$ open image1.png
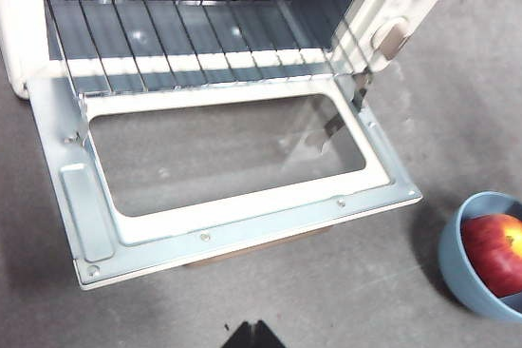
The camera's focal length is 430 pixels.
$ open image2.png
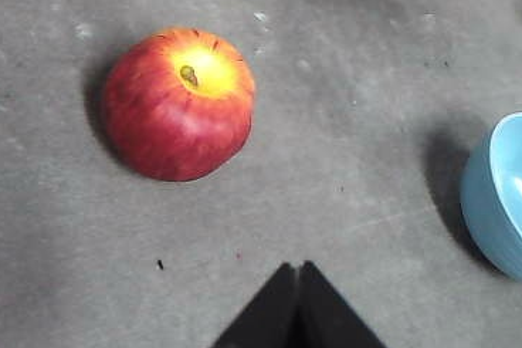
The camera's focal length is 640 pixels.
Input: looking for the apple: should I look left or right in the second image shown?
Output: left
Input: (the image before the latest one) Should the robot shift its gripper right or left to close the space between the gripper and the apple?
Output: right
